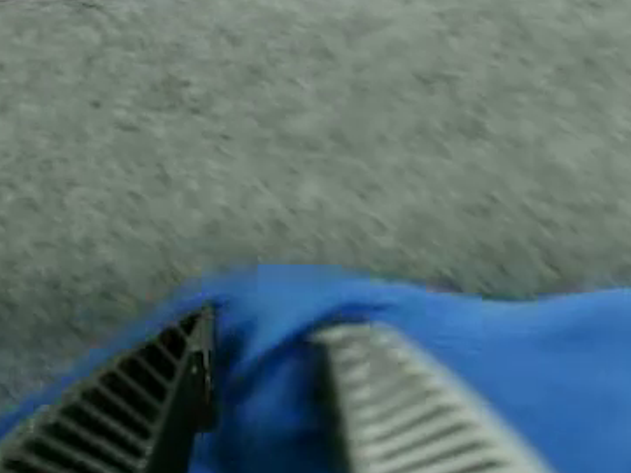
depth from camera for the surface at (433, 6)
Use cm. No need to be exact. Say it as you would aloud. thirty-three centimetres
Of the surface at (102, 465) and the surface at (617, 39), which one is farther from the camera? the surface at (617, 39)
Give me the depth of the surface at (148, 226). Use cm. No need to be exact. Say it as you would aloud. twenty-seven centimetres
